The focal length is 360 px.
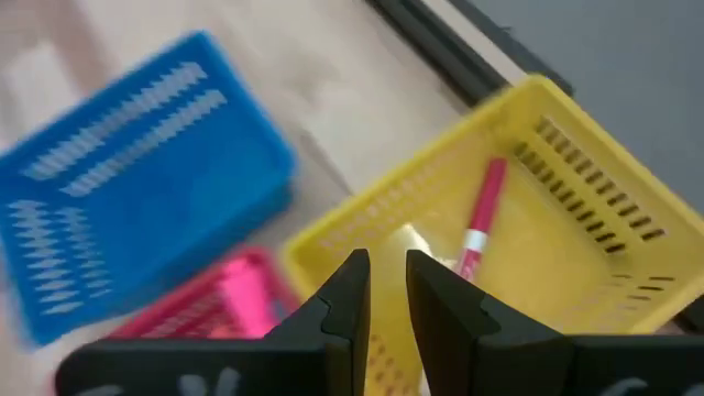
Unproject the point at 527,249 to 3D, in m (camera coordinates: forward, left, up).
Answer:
(0.198, -0.097, -0.028)

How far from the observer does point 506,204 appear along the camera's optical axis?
207mm

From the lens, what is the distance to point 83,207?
238 millimetres

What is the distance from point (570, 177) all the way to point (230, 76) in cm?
18.9

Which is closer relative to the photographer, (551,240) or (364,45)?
(551,240)

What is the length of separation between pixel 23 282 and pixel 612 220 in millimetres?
294

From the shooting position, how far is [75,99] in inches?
10.94

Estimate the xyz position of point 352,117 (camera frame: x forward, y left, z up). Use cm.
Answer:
(24.2, 0.0, 5.6)

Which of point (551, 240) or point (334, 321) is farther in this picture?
point (551, 240)

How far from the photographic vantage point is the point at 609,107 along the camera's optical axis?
0.756 feet

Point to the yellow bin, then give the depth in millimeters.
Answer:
[572, 220], 196 millimeters

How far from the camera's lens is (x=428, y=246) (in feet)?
0.68

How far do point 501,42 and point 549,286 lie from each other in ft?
0.54

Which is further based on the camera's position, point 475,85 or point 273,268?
point 475,85

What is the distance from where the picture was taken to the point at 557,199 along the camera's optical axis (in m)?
0.20

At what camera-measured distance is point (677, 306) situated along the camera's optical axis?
0.14 meters

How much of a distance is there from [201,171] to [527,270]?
0.21 metres

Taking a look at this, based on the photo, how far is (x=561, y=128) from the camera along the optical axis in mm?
172
